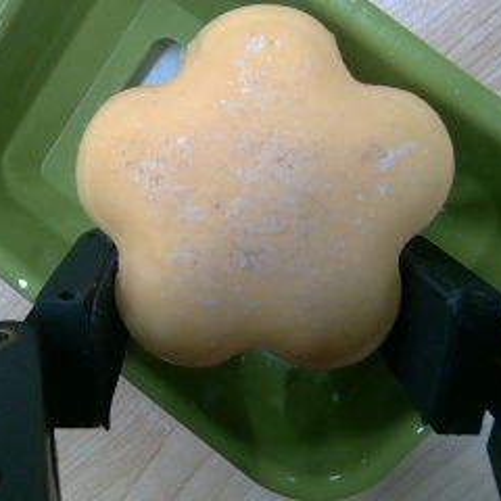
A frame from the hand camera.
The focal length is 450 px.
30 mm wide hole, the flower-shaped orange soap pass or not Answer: No
